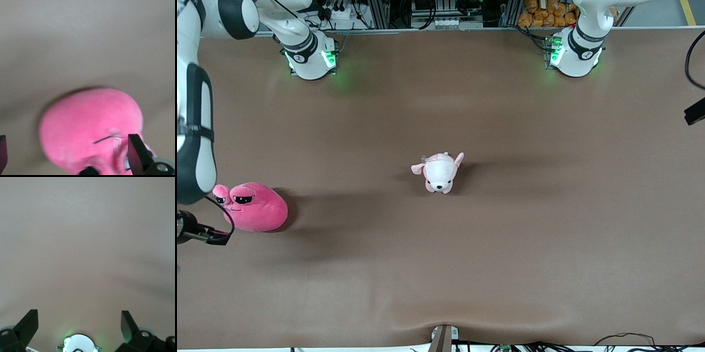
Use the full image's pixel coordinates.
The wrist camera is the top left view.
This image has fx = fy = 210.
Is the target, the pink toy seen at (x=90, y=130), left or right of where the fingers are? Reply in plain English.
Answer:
The pink toy seen at (x=90, y=130) is positioned to the gripper's right.
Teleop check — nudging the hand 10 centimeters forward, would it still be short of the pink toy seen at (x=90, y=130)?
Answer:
Yes.
